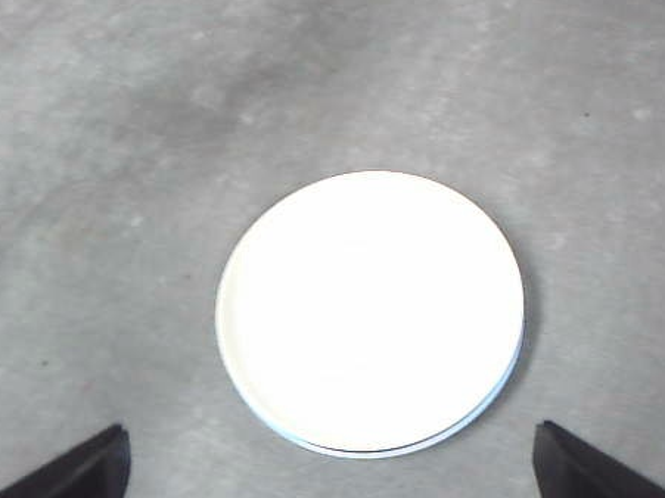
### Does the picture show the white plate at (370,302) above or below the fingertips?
Above.

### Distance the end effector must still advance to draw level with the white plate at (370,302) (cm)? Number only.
33.0

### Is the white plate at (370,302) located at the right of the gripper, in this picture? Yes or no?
Yes.

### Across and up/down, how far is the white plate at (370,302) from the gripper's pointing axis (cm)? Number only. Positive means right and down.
2.8, 11.0

